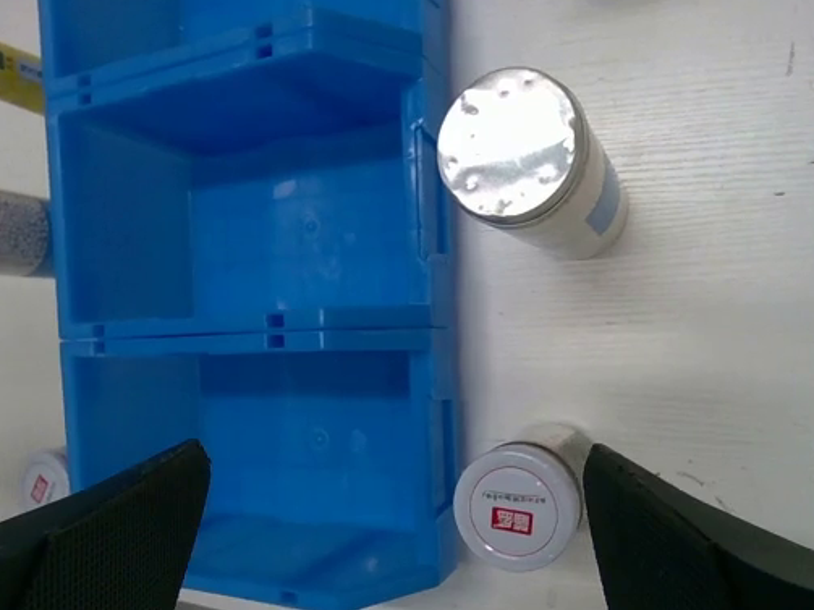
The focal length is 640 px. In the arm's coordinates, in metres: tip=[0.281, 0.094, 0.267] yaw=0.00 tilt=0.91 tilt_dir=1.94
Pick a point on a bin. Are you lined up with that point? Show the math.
Bin: at (251, 277)
Going straight down, the gripper lands at: (588, 391)
Offset right in the picture ≈ -0.249 m
Offset up in the picture ≈ 0.077 m
Picture right, in the arm's axes = (cos(yaw), sin(yaw)) = (cos(0.00), sin(0.00)) = (1.000, 0.000)
Picture up, in the arm's axes = (-sin(yaw), cos(yaw)) = (0.000, 1.000)
Move = offset right × picture right + offset up × picture up = -0.249 × (1.000, 0.000) + 0.077 × (0.000, 1.000) = (-0.249, 0.077) m
Goal = tip + move = (0.281, 0.094) + (-0.249, 0.077) = (0.032, 0.171) m
Length of the move = √((-0.249)² + 0.077²) = 0.261 m
Lined up (within 0.02 m)? 0.261 ≥ 0.02, so no
